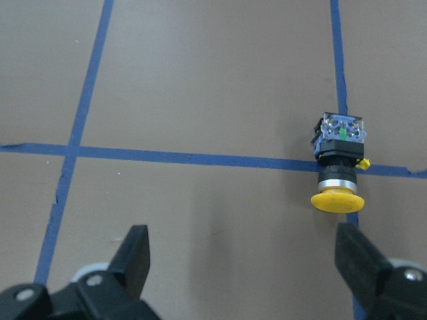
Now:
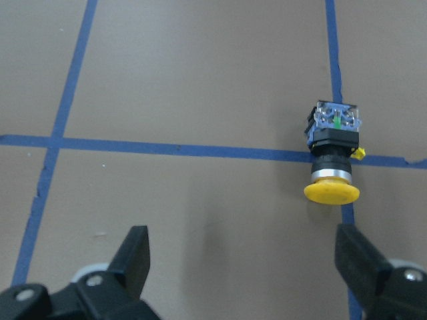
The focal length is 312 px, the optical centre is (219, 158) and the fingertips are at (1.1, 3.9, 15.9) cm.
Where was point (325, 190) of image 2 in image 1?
[331, 199]
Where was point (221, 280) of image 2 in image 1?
[228, 284]
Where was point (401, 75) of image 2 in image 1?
[405, 87]
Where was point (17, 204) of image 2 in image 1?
[37, 210]
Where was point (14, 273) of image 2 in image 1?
[34, 277]
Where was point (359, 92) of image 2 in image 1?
[364, 103]
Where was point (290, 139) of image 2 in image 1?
[297, 148]
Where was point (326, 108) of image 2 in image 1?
[332, 120]
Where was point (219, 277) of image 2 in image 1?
[227, 282]
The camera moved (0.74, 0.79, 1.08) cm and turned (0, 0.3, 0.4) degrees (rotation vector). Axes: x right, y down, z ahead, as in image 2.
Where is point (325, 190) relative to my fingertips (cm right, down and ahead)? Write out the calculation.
Same point in image 1: (331, 199)
Lens distortion: small
Corrected for the turn = (331, 199) rotated by (0, -0.3, -0.4) degrees = (329, 198)
Disparity in y = 198 - 190 = 8 px, too small to triangulate
Depth by eye ≈ 22.3 cm
Right of the camera = (x - centre x) * depth / focal length = (325 - 219) * 22.3 / 312 = 7.6 cm
Down from the camera = (y - centre y) * depth / focal length = (190 - 158) * 22.3 / 312 = 2.3 cm
From the fingertips = (right, down, depth) - fingertips = (7.6, 2.3, 22.3) - (1.1, 3.9, 15.9) = (6.5, -1.6, 6.4) cm
Between the fingers? no
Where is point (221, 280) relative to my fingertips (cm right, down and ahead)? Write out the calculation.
Same point in image 1: (228, 284)
Lens distortion: small
Corrected for the turn = (228, 284) rotated by (0, -0.3, -0.4) degrees = (227, 284)
Disparity in x = 227 - 221 = 6 px, too small to triangulate
Depth by eye ≈ 22.7 cm
Right of the camera = (x - centre x) * depth / focal length = (221 - 219) * 22.7 / 312 = 0.1 cm
Down from the camera = (y - centre y) * depth / focal length = (280 - 158) * 22.7 / 312 = 8.9 cm
From the fingertips = (right, down, depth) - fingertips = (0.1, 8.9, 22.7) - (1.1, 3.9, 15.9) = (-1.0, 5.0, 6.8) cm
Between the fingers? no
